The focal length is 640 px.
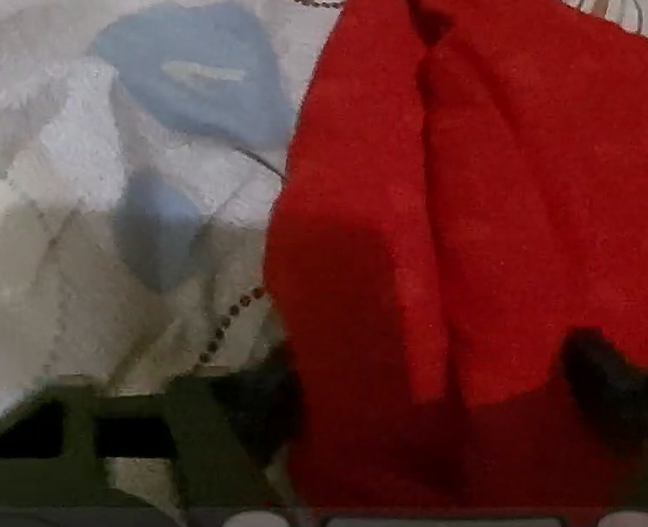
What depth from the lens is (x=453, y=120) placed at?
187mm

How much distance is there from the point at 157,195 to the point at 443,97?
9.4 centimetres

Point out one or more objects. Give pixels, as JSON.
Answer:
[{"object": "red cloth", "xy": [521, 177]}]

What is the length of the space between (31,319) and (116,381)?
25 mm

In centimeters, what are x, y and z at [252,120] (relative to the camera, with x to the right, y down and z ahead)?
(-2.1, -4.0, 17.7)

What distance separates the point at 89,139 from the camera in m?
0.15

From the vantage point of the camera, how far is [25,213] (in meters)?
0.15

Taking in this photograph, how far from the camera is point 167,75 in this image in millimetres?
167

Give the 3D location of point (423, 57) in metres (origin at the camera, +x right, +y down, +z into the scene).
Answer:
(0.032, -0.069, 0.204)

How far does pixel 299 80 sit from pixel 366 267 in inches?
2.72

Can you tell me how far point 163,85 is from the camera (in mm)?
166

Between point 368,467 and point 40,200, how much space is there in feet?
0.33

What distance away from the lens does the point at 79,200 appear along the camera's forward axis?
15.1 centimetres

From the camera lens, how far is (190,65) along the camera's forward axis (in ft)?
0.56

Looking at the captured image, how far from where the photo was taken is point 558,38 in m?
0.22
